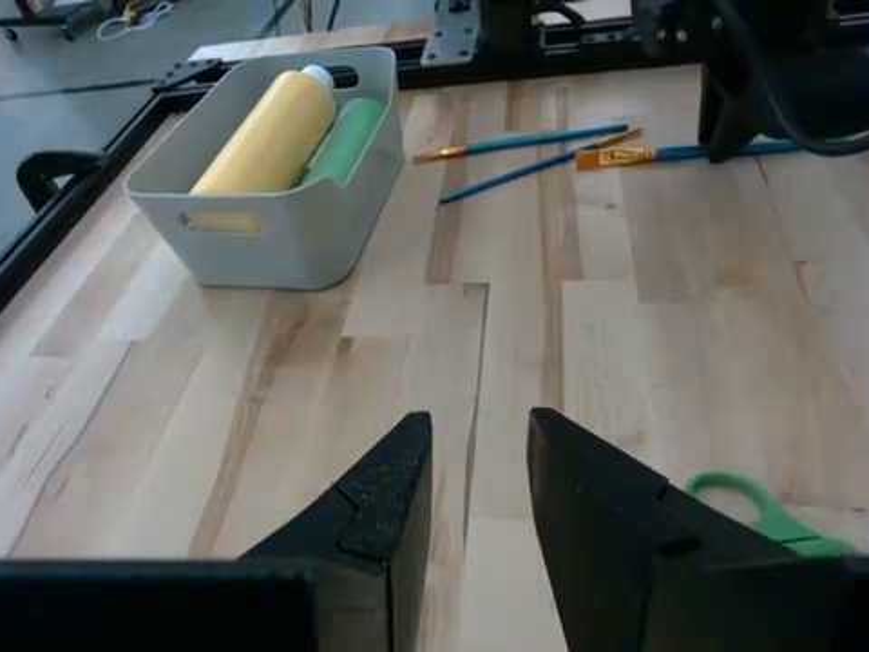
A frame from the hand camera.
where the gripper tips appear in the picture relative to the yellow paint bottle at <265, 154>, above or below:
below
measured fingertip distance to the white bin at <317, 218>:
10.3in
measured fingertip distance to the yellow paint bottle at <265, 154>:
12.7in
